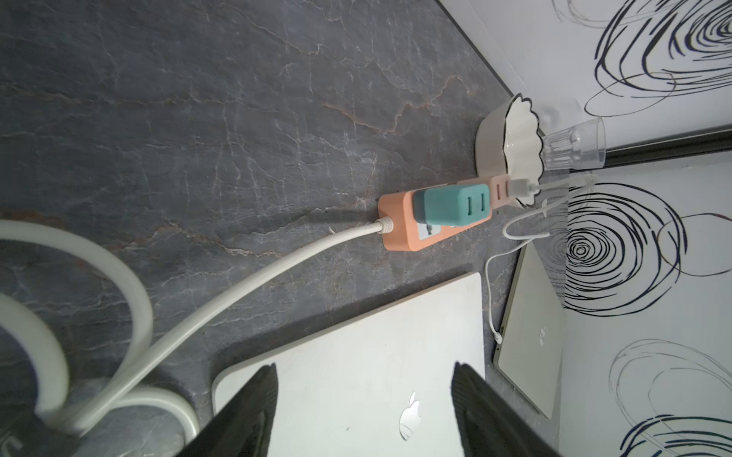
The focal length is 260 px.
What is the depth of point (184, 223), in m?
0.14
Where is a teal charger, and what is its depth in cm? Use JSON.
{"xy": [453, 205], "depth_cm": 18.3}
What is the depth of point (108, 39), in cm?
12.2
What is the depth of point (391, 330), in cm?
22.3
